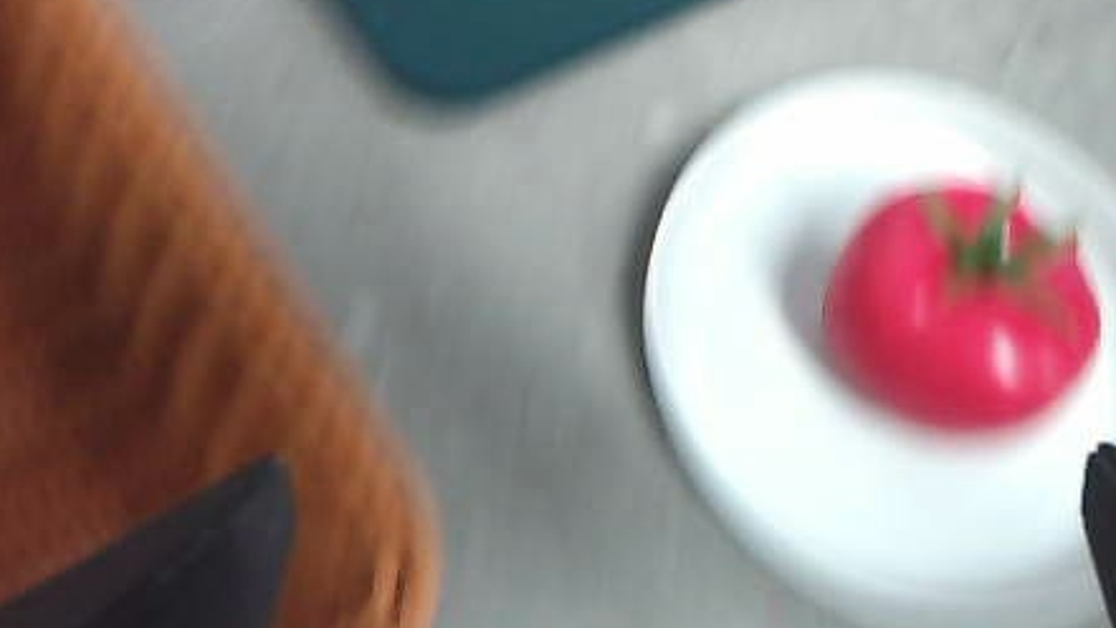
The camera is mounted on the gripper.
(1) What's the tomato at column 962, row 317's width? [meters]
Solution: 0.073 meters
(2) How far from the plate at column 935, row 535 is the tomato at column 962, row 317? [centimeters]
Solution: 7.8 centimeters
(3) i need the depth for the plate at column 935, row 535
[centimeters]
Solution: 35.1 centimeters
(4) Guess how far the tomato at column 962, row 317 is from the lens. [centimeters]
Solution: 31.6 centimeters
